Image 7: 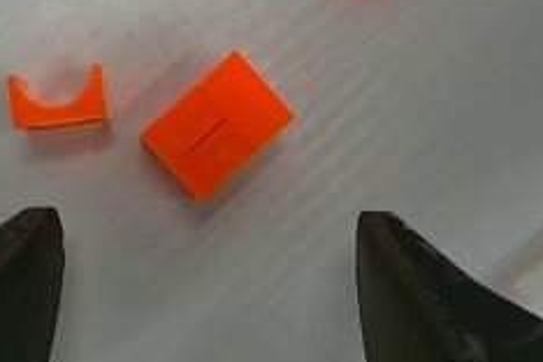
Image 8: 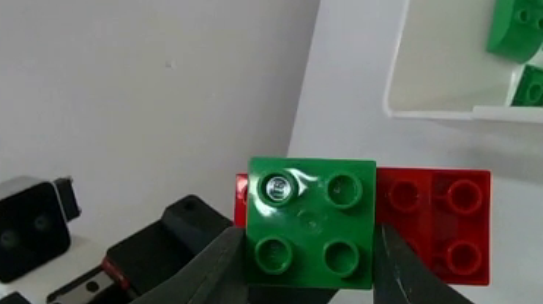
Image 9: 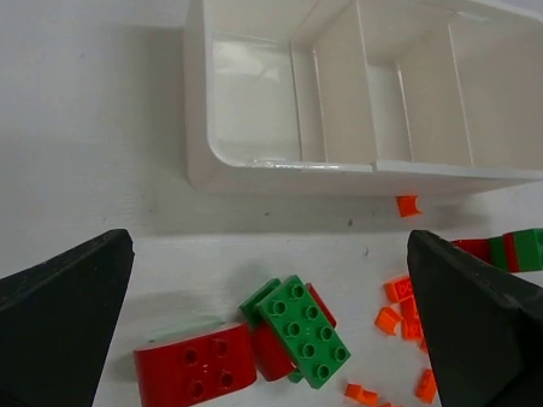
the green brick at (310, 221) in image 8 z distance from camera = 14 centimetres.
